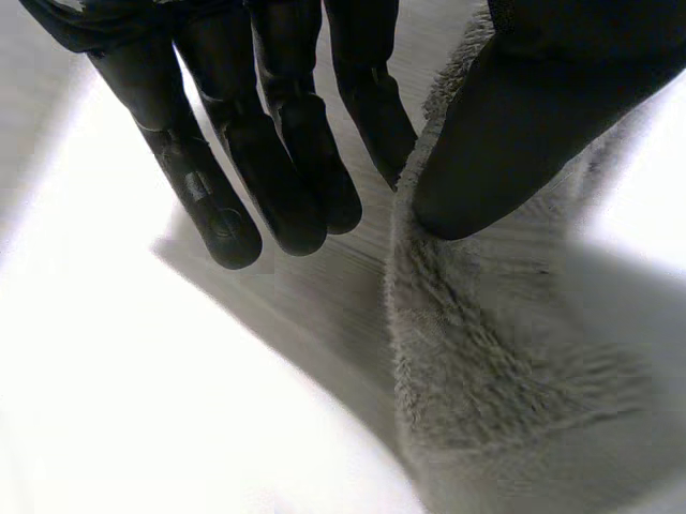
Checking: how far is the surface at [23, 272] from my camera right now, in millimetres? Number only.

515

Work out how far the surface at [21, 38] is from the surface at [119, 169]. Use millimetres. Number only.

281

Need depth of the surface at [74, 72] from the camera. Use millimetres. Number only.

593

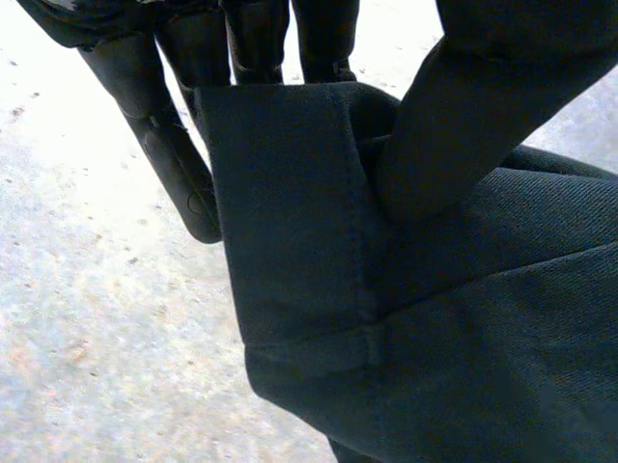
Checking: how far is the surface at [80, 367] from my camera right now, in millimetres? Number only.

494

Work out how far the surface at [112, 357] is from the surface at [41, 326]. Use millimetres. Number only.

98

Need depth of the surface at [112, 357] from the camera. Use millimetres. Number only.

510

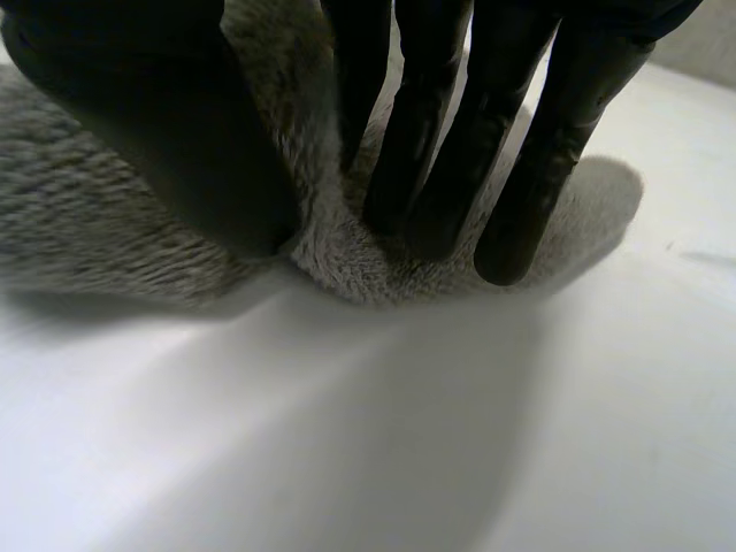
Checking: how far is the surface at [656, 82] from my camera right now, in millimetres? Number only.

511

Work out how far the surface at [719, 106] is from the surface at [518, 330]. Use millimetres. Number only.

493

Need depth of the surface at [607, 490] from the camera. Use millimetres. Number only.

110

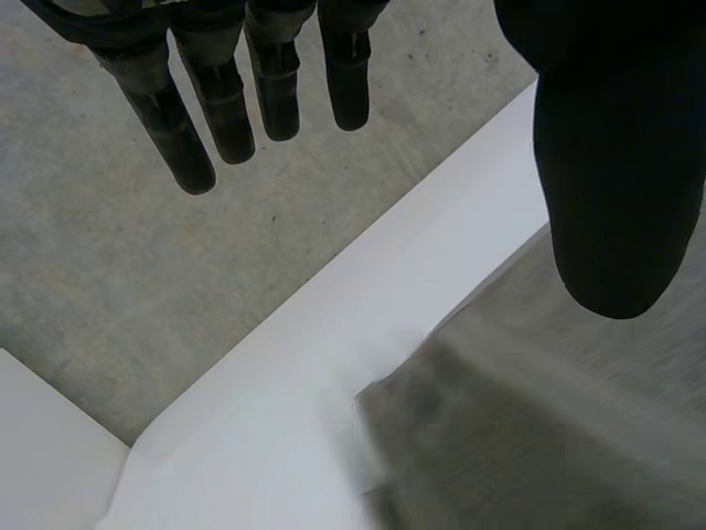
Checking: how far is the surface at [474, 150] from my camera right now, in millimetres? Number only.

605

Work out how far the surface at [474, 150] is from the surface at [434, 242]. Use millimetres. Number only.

233

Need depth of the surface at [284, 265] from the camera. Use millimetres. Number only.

629

